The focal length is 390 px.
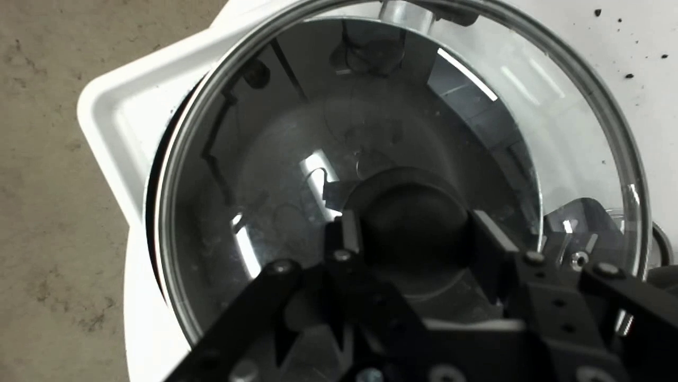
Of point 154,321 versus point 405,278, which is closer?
point 405,278

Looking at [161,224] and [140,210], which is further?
[140,210]

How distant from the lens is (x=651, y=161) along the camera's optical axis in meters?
0.341

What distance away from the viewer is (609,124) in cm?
20.1

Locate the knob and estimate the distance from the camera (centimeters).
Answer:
(416, 239), 15.2 centimeters

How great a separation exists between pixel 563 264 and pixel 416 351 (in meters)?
0.157

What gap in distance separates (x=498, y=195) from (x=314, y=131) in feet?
0.343

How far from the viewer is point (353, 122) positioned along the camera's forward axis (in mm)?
212

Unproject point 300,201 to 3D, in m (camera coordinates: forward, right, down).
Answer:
(0.207, -0.021, 0.005)

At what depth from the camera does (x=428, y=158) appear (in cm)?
20.8

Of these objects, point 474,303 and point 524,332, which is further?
point 474,303

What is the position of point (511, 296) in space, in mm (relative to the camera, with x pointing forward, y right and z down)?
(120, 53, 32)

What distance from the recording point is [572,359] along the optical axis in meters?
0.078

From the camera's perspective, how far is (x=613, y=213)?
0.202 metres

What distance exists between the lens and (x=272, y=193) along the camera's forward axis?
0.211m

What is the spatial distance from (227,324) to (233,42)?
0.278 meters

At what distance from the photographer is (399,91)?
21.3cm

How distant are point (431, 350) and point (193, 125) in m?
0.174
